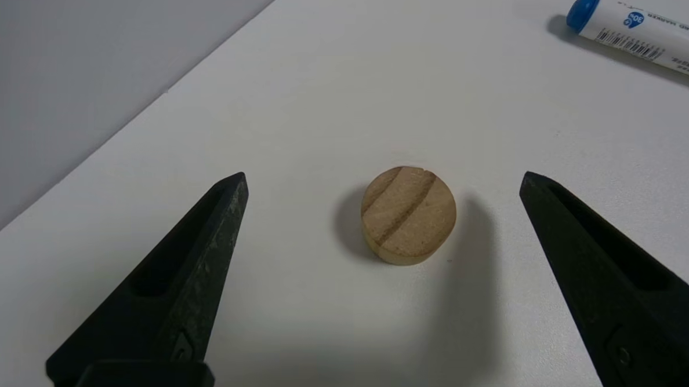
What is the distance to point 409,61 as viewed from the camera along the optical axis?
0.559 ft

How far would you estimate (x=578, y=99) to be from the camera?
0.520 ft

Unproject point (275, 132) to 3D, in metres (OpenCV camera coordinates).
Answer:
(-0.030, -0.027, 0.165)

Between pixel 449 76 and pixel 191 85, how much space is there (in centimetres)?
11.8

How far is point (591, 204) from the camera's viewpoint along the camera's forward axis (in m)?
0.14

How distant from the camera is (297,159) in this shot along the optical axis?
162mm

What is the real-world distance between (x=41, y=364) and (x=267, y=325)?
8.6 centimetres

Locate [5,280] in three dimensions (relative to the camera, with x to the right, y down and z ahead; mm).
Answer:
(-137, 35, 153)

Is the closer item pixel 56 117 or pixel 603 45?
pixel 56 117

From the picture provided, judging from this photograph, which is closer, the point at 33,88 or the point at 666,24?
the point at 33,88

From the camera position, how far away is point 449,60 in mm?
169

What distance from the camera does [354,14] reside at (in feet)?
0.59

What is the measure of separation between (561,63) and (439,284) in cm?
11.3

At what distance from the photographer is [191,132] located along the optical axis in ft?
0.55

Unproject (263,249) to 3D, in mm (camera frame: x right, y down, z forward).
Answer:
(-33, 23, 154)

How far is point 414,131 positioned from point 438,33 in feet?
0.17

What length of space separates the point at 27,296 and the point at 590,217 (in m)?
0.20

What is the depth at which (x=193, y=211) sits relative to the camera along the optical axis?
9.7cm

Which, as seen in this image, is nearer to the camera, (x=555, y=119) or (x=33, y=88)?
(x=33, y=88)

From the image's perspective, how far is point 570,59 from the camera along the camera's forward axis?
0.17 metres

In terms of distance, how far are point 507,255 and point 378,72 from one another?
0.316 ft
